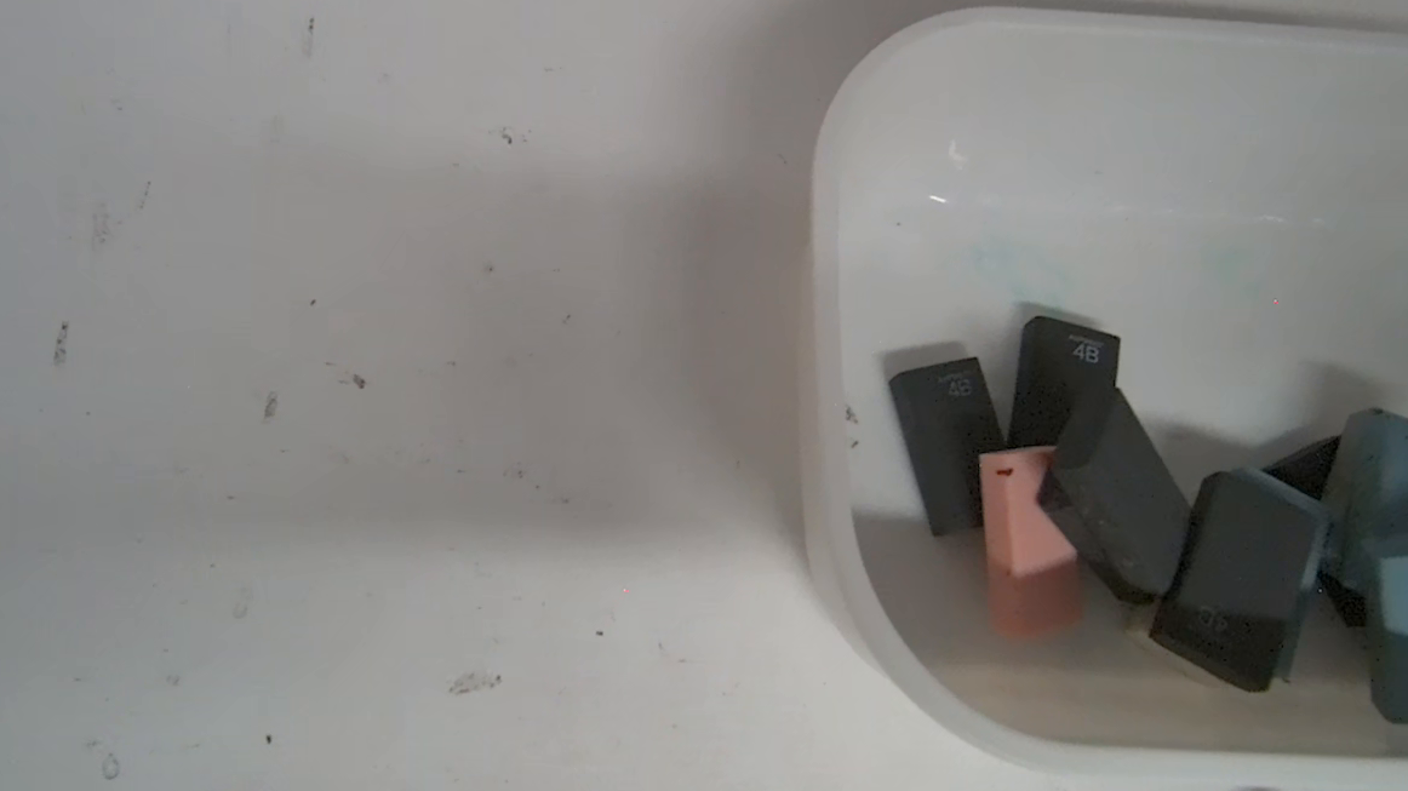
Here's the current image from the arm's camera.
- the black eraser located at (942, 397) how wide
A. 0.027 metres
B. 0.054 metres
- A
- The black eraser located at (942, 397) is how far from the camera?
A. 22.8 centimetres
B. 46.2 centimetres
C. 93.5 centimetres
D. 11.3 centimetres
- A
